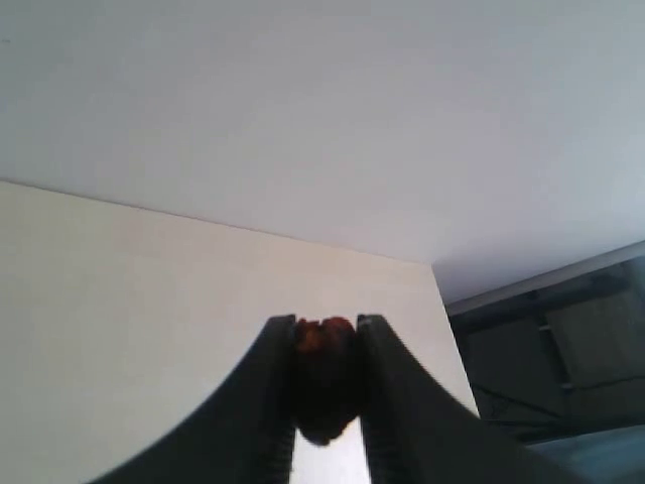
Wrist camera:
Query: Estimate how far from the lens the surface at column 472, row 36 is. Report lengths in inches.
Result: Roughly 13.3 in.
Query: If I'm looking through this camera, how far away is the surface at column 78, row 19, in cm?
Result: It's about 26.3 cm away.
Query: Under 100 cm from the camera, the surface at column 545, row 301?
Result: no
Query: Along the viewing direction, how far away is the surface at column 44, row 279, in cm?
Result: The camera is 38.6 cm from the surface at column 44, row 279.
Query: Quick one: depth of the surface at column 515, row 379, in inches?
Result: The depth is 126.4 in.
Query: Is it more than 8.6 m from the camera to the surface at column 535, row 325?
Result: no
